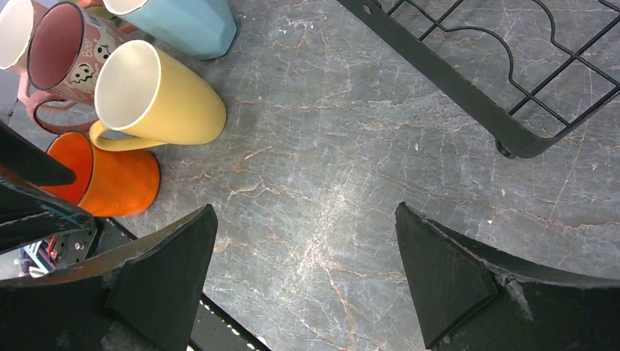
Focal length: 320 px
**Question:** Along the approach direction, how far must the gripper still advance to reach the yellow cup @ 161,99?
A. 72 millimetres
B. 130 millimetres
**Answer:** B.

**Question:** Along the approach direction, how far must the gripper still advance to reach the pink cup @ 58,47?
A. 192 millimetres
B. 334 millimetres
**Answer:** A.

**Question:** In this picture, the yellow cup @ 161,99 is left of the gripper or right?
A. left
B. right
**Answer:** A.

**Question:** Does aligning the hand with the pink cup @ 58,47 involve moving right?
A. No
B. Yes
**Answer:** A.

